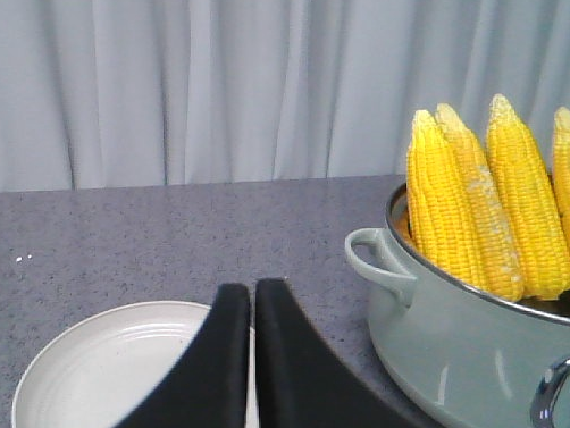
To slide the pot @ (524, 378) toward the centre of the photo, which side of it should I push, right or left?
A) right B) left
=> A
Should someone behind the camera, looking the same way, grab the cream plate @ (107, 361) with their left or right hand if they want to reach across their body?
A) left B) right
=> B
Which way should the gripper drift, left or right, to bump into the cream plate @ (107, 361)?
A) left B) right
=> A
